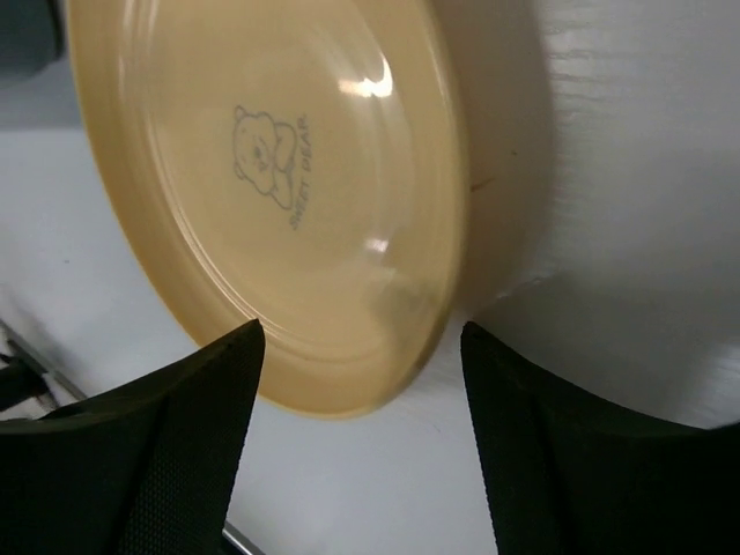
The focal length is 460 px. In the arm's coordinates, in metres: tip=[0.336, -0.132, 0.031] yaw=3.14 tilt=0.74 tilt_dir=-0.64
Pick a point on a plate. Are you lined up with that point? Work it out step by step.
Plate: at (279, 139)
Spot straight below the gripper: (387, 314)
Error right in the image: about -0.053 m
Error up in the image: about 0.054 m
Image right, in the arm's axes = (cos(yaw), sin(yaw)) = (cos(3.14), sin(3.14)) = (-1.000, 0.002)
Image up, in the arm's axes = (-sin(yaw), cos(yaw)) = (-0.002, -1.000)
Move = error right * image right + error up * image up = -0.053 * (-1.000, 0.002) + 0.054 * (-0.002, -1.000) = (0.053, -0.054) m
Target = tip + move = (0.336, -0.132) + (0.053, -0.054) = (0.389, -0.186) m
Distance to move = sqrt(0.053^2 + (-0.054)^2) = 0.076 m
Lined up (within 0.02 m)? 0.076 >= 0.02, so no
